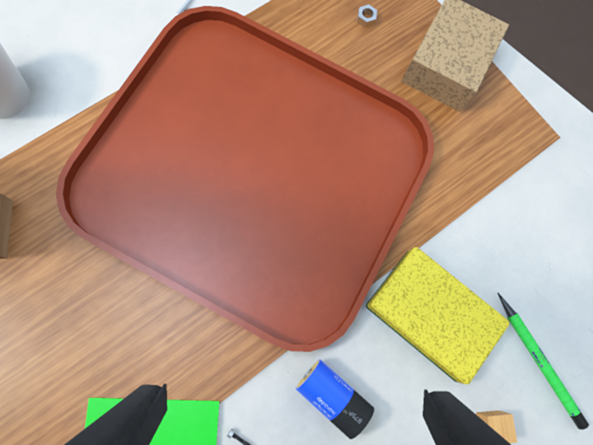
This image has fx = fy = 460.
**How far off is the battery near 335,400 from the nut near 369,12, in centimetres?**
39.6 cm.

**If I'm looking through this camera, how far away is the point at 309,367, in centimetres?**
41.8 cm.

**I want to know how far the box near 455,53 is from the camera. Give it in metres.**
0.455 m.

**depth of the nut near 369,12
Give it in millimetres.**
503 mm.

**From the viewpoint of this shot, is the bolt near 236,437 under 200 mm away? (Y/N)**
N.

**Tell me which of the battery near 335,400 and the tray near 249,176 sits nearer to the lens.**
The battery.

